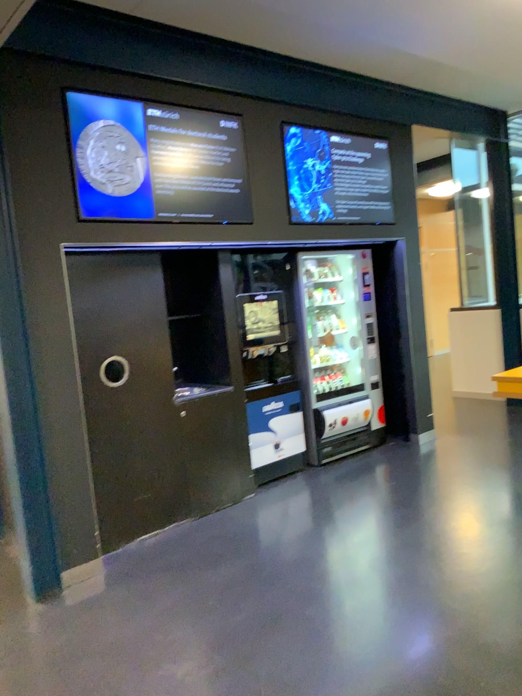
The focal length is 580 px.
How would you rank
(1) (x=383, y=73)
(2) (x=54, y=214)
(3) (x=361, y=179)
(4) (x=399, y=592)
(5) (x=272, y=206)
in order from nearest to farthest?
1. (4) (x=399, y=592)
2. (2) (x=54, y=214)
3. (5) (x=272, y=206)
4. (1) (x=383, y=73)
5. (3) (x=361, y=179)

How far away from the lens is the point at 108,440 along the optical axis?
3.58 metres

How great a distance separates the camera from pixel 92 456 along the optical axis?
3.51 meters

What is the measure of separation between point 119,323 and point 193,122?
139 centimetres

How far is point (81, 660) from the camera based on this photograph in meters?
2.47

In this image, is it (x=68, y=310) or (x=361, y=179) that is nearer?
(x=68, y=310)

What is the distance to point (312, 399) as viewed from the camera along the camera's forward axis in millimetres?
4934

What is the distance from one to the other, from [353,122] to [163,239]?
6.84 feet

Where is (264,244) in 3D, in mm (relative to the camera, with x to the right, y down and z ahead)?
(28, -686, 4141)

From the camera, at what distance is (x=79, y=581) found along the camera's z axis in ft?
10.3

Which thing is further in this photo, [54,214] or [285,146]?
[285,146]

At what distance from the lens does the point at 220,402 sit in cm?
414

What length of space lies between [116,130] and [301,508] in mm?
2725

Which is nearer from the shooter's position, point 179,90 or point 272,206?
point 179,90

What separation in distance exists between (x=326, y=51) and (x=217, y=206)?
4.71 ft

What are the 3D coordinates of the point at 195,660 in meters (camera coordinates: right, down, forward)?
(-0.27, 1.33, 2.40)

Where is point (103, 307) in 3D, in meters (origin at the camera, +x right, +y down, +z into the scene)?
(-0.97, -0.20, 3.56)

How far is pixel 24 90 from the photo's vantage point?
304cm

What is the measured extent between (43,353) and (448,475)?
3.02 meters

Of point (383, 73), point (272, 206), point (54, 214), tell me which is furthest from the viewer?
point (383, 73)

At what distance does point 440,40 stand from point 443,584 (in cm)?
333

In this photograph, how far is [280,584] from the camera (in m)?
2.95

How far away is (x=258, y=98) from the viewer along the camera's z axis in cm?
413
